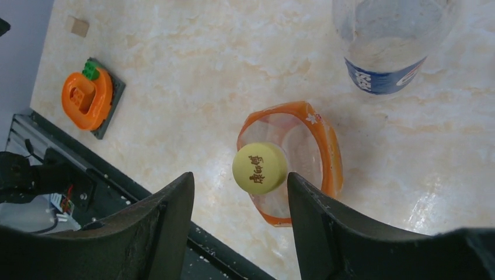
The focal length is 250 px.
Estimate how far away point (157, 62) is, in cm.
45.2
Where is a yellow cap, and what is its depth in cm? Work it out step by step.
Location: (260, 163)
Edge pixels: (232, 168), (287, 168)
Apparent span = 287 - 232 = 55 px
Actual span ≈ 3.2 cm
Distance = focal length × actual span / apparent span = 250 × 3.2 / 55 = 14.5 cm
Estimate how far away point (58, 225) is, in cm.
56.9
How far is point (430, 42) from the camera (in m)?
0.125
